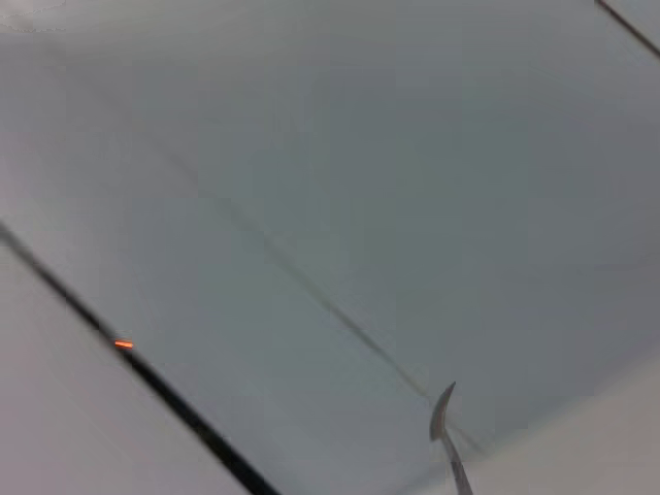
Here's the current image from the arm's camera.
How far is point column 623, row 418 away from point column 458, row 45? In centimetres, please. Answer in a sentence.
Between point column 623, row 418 and point column 458, row 45, the distance is 30.9 centimetres.
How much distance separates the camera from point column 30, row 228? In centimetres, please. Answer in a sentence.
Point column 30, row 228 has a depth from the camera of 94.0 centimetres.
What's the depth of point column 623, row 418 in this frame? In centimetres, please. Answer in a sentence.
Seen from the camera, point column 623, row 418 lies at a depth of 47.0 centimetres.
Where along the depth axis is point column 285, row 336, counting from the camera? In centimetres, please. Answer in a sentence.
The camera depth at point column 285, row 336 is 76.7 centimetres.
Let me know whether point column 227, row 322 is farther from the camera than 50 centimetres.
Yes.
